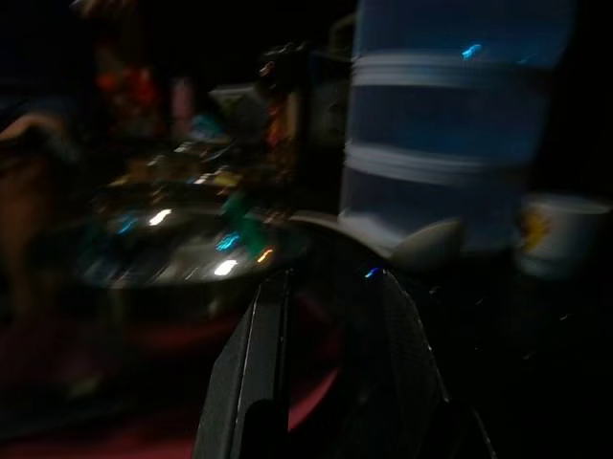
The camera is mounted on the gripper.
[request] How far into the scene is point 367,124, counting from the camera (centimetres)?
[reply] 50.1
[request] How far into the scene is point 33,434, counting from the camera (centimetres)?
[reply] 18.6
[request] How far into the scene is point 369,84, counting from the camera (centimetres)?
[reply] 48.4
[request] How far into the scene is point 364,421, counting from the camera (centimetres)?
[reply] 20.8
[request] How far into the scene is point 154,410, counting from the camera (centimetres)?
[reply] 20.0
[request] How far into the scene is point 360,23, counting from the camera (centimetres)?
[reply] 47.7
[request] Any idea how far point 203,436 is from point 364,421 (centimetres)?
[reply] 16.9
